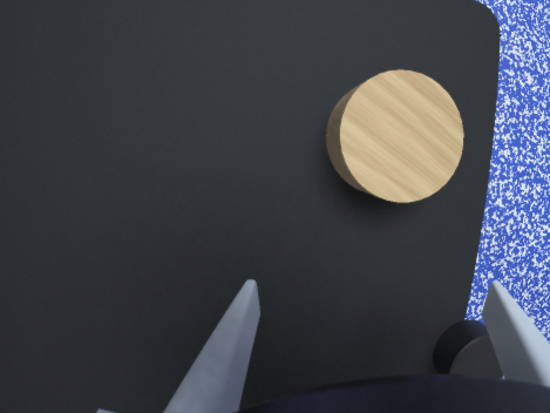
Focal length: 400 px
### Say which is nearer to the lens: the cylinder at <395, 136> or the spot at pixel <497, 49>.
the cylinder at <395, 136>

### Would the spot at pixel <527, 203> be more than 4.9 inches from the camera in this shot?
yes

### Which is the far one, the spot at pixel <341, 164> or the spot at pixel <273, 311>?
the spot at pixel <273, 311>

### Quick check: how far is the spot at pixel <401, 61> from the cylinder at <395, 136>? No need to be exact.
2 inches

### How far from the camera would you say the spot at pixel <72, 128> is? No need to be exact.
6 inches

